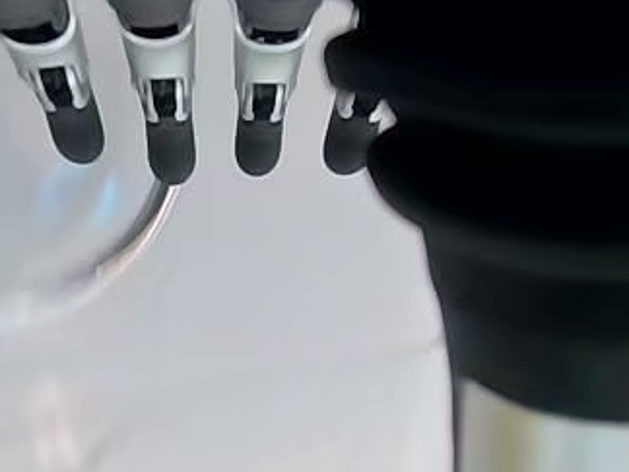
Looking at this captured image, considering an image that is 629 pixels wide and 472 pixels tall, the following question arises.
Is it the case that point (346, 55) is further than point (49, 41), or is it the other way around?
point (49, 41)

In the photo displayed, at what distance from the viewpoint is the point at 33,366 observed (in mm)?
476

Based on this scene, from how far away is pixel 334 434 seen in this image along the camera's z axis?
2.261 ft

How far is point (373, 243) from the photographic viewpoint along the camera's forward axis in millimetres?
653

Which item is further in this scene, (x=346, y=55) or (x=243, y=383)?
(x=243, y=383)

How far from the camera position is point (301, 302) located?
0.62 metres

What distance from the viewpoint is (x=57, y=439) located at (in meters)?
0.50

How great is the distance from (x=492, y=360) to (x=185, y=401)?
0.54 meters

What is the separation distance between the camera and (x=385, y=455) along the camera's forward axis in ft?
2.44

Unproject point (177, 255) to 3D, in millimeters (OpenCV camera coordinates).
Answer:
(-124, 18, 529)

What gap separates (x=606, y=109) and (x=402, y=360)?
0.69m

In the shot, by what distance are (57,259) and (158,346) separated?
0.409 feet

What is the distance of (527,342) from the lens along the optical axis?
2.46 inches

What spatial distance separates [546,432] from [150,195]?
1.548 feet

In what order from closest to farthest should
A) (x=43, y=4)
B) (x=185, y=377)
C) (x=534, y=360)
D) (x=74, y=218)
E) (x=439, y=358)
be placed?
(x=534, y=360) → (x=43, y=4) → (x=74, y=218) → (x=185, y=377) → (x=439, y=358)

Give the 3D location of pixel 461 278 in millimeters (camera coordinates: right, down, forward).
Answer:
(15, 5, 65)

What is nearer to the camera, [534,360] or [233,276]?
[534,360]

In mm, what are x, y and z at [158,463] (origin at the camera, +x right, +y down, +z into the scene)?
(-155, 225, 563)

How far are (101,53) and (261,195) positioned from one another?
0.18 m

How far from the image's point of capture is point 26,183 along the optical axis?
44.7 centimetres

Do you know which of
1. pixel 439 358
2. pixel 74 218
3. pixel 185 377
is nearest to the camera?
pixel 74 218

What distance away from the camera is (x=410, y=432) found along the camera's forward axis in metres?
0.76
